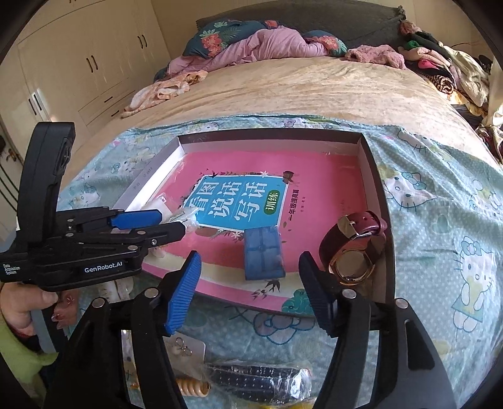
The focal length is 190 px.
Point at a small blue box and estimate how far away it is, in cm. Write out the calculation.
Position in the image: (263, 253)
Opposite edges: (244, 256), (281, 251)
Span in the image = sqrt((281 - 244)^2 + (256 - 251)^2) = 37 px
Physical span ≈ 2.9 cm
Depth = focal length * physical span / span in the image = 190 * 2.9 / 37 = 14.9 cm
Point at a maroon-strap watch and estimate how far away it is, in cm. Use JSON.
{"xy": [354, 249], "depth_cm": 14.9}
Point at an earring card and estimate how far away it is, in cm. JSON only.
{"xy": [185, 348], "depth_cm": 11.8}
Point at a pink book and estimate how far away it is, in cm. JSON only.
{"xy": [327, 176], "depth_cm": 22.1}
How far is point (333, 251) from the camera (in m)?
0.10
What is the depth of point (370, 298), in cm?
12.0
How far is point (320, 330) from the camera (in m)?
0.12
